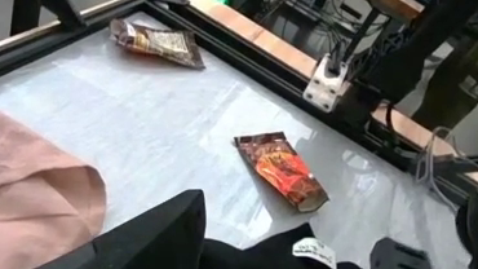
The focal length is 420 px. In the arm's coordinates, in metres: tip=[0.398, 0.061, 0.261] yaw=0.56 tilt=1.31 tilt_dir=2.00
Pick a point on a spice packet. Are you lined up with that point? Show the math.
Spice packet: pixel (279, 171)
Spot straight below the gripper: below the picture
Error right in the picture ≈ 0.078 m
Error up in the picture ≈ 0.315 m
Picture right, in the arm's axes = (cos(yaw), sin(yaw)) = (cos(0.56), sin(0.56)) = (0.847, 0.531)
Picture up, in the arm's axes = (-sin(yaw), cos(yaw)) = (-0.531, 0.847)
Move = error right × picture right + error up × picture up = 0.078 × (0.847, 0.531) + 0.315 × (-0.531, 0.847) = (-0.101, 0.308) m
New position = tip + move = (0.398, 0.061) + (-0.101, 0.308) = (0.297, 0.369) m
Length of the move = √((-0.101)² + 0.308²) = 0.324 m
Lined up (within 0.02 m)? 0.324 ≥ 0.02, so no
